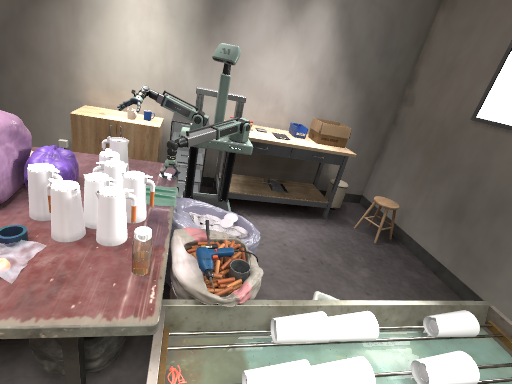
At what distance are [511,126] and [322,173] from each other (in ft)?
6.60

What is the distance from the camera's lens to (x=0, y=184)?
132.5cm

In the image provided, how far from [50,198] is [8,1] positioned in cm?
253.7

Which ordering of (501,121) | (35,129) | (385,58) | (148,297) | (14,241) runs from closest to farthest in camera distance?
(148,297) < (14,241) < (501,121) < (35,129) < (385,58)

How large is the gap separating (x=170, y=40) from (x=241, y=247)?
94.26 inches

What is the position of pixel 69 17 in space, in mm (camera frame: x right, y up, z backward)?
(-1761, 1648, -2654)

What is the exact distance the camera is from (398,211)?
352.4 centimetres

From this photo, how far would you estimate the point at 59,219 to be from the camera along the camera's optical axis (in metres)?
1.19

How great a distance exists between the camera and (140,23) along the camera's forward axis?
2.78m

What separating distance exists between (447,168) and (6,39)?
4.51 meters

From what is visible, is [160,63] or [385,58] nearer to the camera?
[160,63]

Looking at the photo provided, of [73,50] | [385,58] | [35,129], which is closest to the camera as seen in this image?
[73,50]

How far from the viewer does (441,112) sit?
3.08 m

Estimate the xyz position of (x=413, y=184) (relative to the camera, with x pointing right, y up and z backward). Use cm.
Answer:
(187.3, 8.9, -334.1)

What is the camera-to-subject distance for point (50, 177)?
1278mm

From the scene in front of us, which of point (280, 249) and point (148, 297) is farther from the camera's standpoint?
point (280, 249)

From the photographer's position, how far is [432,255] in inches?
118.01

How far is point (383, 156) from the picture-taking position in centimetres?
389.4

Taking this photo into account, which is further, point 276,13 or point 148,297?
point 276,13

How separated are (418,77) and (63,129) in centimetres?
417.1

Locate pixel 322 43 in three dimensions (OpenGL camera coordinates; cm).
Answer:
(75.3, 168.2, -318.2)

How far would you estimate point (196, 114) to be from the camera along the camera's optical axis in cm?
219.6

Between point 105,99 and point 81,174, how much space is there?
5.149ft
